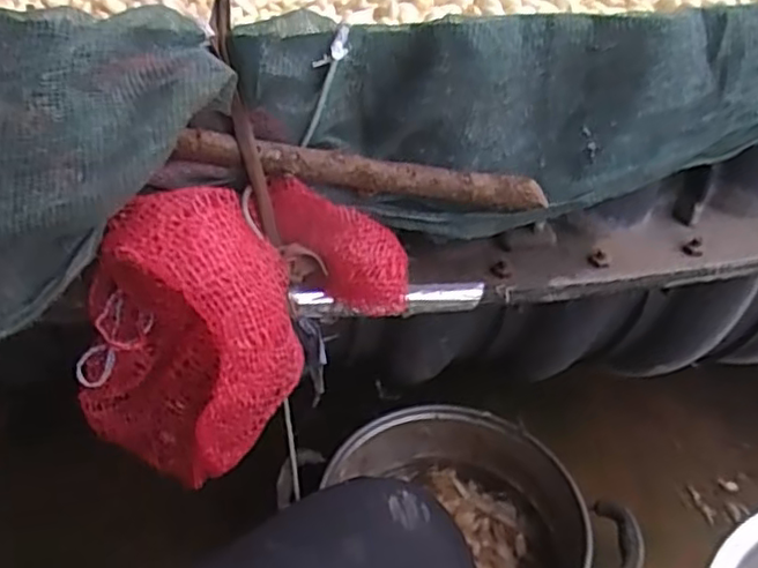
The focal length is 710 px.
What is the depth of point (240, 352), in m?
0.44
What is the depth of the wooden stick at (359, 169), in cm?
51.6
